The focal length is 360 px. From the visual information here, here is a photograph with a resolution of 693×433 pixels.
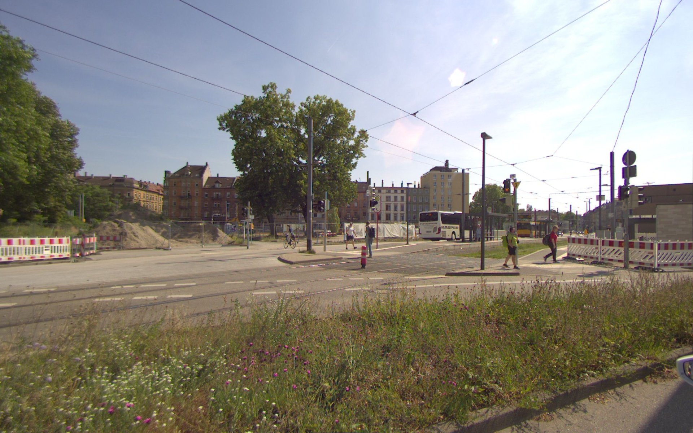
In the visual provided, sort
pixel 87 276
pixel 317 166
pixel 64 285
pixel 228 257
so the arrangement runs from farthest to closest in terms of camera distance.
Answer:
pixel 317 166 > pixel 228 257 > pixel 87 276 > pixel 64 285

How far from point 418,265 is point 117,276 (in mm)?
9902

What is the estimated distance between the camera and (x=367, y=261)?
1519 cm

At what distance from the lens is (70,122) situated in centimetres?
3771

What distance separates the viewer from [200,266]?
12975 millimetres

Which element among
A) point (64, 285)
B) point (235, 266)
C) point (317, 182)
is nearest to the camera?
point (64, 285)

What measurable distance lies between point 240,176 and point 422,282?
4403 centimetres

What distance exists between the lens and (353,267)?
1302cm

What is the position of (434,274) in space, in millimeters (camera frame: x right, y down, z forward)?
(2652, 1661, 11039)

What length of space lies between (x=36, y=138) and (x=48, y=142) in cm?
768

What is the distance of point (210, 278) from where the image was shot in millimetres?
10055

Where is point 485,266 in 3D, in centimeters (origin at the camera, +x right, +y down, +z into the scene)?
(475, 160, 1238)

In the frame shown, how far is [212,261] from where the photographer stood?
1470cm

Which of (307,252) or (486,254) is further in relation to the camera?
(486,254)

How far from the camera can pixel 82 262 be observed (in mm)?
14972

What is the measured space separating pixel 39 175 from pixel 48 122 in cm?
504

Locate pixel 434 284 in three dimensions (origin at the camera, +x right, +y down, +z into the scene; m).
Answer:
(2.19, 1.60, 9.11)

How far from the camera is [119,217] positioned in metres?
30.5

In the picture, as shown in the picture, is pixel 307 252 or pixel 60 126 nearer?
pixel 307 252

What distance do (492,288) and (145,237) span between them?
2936cm

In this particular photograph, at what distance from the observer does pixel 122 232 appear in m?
28.6

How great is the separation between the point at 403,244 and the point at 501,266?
1167 centimetres

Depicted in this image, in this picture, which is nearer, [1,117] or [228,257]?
[228,257]
